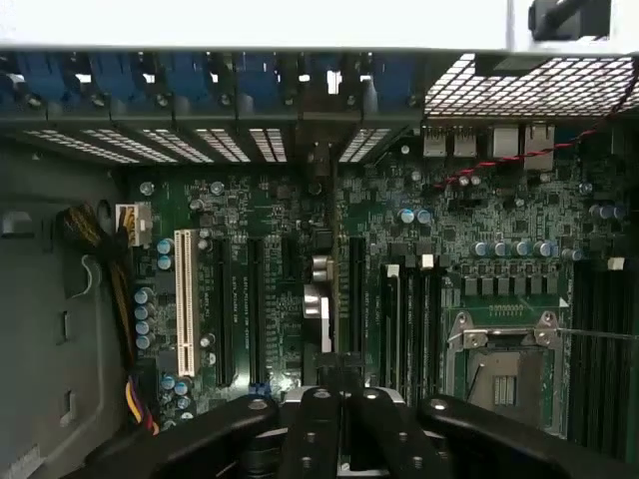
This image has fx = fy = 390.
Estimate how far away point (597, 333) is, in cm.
24.6
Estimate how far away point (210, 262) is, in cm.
23.9
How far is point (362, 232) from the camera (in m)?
0.243
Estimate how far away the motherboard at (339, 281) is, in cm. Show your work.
Physical size: about 27.6 cm
Opposite edges: (135, 279), (574, 285)
Size in pixels = sqrt((574 - 135)^2 + (285 - 279)^2) = 439 px
Depth = focal length * physical size / size in pixels = 390 * 27.6 / 439 = 24.5 cm
